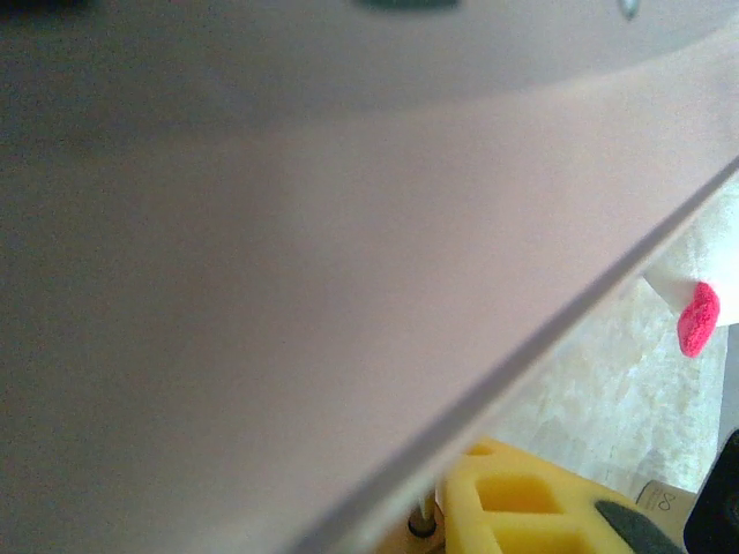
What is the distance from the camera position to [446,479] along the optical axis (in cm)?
7.3

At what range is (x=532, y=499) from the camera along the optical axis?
64mm

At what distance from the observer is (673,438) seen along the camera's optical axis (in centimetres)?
36.3

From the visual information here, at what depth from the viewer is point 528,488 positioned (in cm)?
6.6

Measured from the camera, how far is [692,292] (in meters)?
0.225

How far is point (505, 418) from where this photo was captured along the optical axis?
18.5 centimetres

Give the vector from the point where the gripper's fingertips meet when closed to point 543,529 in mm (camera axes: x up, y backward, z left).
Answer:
(3, 37, -22)

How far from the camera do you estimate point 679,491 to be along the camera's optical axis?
0.317 meters

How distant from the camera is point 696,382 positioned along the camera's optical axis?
1.331 ft

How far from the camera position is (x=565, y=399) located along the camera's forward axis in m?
0.224

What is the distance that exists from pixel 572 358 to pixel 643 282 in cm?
10.6

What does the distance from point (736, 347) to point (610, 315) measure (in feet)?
1.371

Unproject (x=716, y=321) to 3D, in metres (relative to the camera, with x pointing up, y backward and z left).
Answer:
(-0.020, -0.220, -0.173)

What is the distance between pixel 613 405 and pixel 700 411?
23.0 centimetres

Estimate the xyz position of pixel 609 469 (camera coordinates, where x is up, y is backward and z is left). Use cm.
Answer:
(-11.4, -27.1, -14.9)

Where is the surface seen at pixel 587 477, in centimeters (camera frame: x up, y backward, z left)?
(-10.9, -25.0, -12.5)

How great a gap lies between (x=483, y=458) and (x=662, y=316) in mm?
314

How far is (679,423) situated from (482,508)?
40.5 centimetres

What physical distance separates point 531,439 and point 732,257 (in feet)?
0.413
